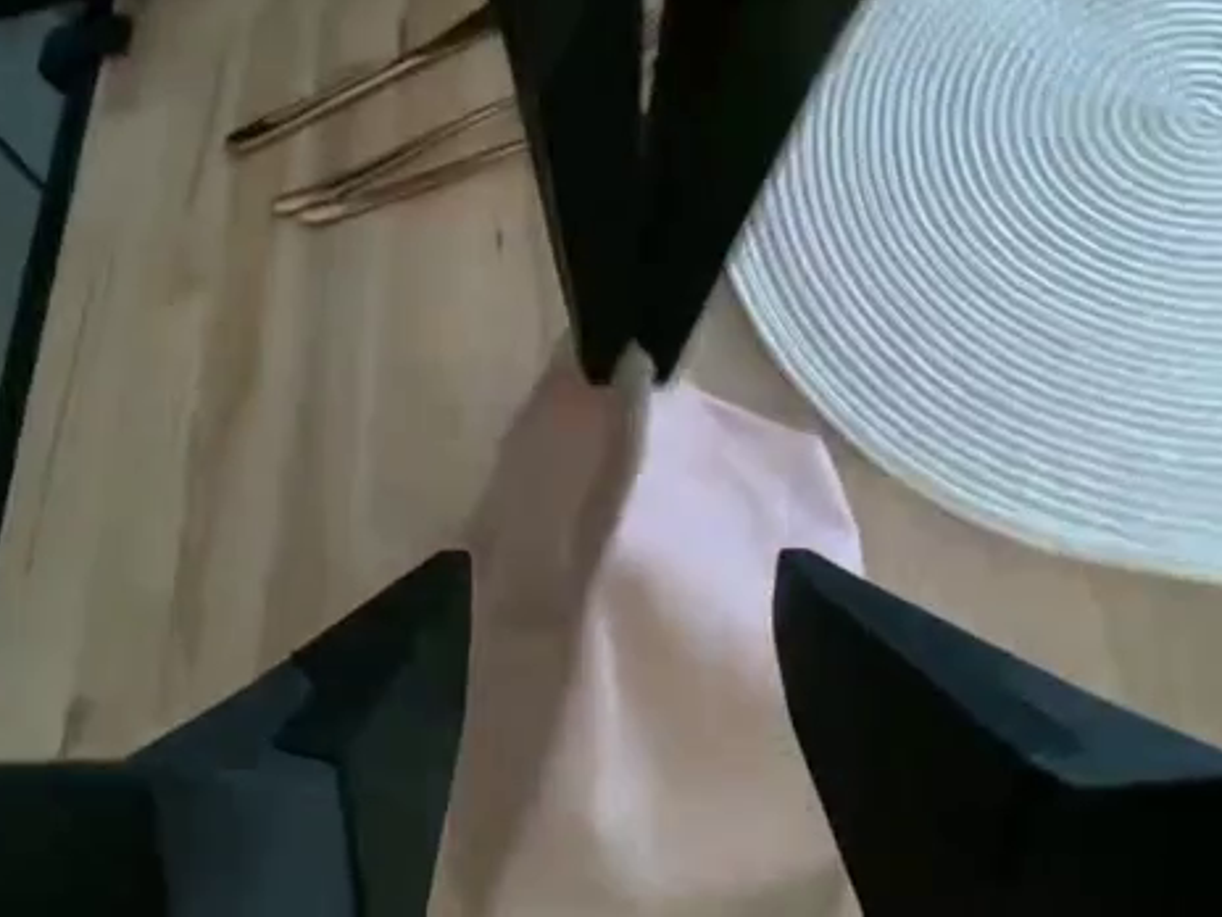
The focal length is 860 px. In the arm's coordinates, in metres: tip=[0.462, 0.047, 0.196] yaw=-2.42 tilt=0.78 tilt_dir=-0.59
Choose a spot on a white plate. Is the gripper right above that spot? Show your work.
White plate: at (1065, 259)
Going straight down, the gripper lands at: (732, 717)
Error right in the image: about 0.134 m
Error up in the image: about 0.159 m
Image right, in the arm's axes = (cos(yaw), sin(yaw)) = (cos(-2.42), sin(-2.42)) = (-0.751, -0.661)
Image up, in the arm's axes = (-sin(yaw), cos(yaw)) = (0.661, -0.751)
Move = error right * image right + error up * image up = 0.134 * (-0.751, -0.661) + 0.159 * (0.661, -0.751) = (0.004, -0.208) m
New position = tip + move = (0.462, 0.047) + (0.004, -0.208) = (0.466, -0.161) m
Distance to move = sqrt(0.004^2 + (-0.208)^2) = 0.208 m
Lined up (within 0.02 m)? 0.208 >= 0.02, so no
